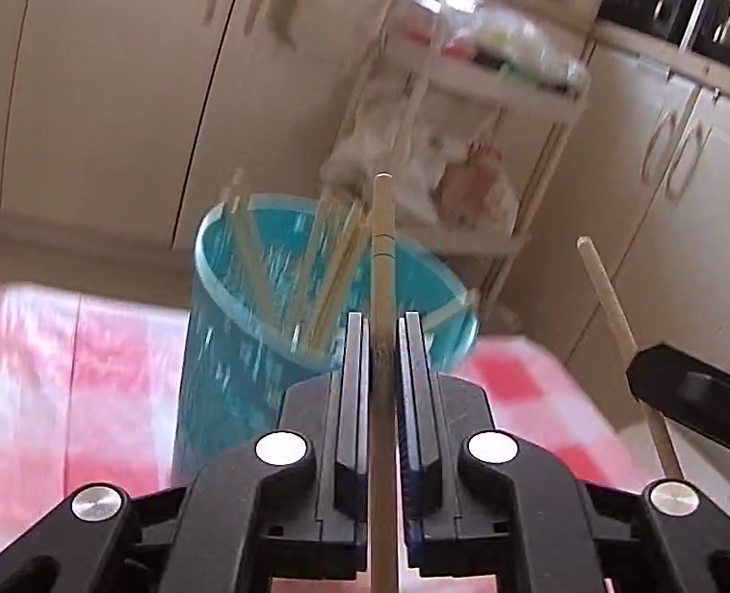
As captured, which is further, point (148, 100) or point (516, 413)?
point (148, 100)

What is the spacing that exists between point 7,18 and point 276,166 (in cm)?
58.9

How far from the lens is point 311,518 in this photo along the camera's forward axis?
7.8 centimetres

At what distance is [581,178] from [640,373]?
1.084 m

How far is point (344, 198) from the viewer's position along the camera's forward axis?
100.9cm

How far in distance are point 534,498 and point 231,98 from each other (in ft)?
3.447

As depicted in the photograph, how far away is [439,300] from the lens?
295 millimetres

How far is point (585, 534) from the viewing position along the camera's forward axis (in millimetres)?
67

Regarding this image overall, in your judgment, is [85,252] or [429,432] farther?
[85,252]

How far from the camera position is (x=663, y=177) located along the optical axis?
0.956 meters

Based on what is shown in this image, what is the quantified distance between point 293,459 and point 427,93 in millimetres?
861

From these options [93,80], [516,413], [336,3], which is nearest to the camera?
[516,413]

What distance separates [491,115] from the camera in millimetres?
872

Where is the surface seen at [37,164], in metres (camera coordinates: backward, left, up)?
(-0.990, 0.629, 0.227)

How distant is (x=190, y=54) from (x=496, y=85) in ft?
1.754

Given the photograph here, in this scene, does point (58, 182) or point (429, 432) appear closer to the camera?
point (429, 432)

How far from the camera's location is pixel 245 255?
285mm

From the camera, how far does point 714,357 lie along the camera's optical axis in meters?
0.841

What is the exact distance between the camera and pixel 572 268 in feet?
3.839

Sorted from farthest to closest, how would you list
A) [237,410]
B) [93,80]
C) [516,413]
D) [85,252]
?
[85,252]
[93,80]
[516,413]
[237,410]

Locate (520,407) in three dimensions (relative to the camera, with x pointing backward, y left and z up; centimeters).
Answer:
(-48.7, -13.0, -9.7)

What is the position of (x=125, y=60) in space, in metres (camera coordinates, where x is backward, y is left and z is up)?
(-0.925, 0.428, 0.401)

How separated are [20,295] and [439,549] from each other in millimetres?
400
